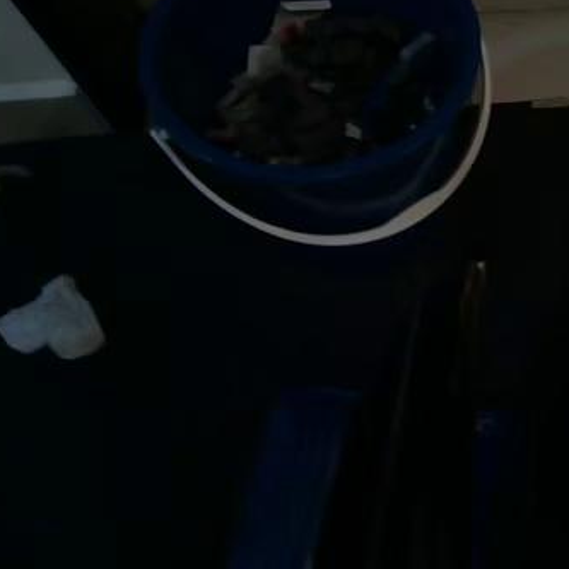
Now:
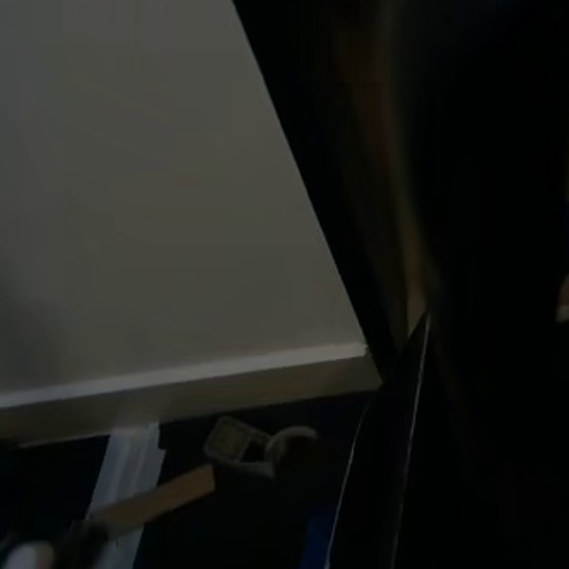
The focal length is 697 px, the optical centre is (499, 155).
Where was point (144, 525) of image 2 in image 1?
out of view
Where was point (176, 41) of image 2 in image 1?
out of view
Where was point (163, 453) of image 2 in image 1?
out of view
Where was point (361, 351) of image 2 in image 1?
[71, 89]
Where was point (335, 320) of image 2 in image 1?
[29, 53]
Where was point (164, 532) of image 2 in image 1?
out of view
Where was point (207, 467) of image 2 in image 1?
out of view
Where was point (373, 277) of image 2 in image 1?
[50, 3]
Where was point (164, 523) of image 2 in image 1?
out of view
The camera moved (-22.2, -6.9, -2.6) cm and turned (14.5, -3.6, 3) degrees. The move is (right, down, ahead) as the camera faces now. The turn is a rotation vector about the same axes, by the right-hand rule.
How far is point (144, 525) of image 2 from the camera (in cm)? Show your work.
Match in image 1: out of view, so can't triangulate
Depth by eye ~ 65.2 cm
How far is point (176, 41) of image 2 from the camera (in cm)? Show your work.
Match in image 1: out of view, so can't triangulate
Depth by eye ~ 45.6 cm
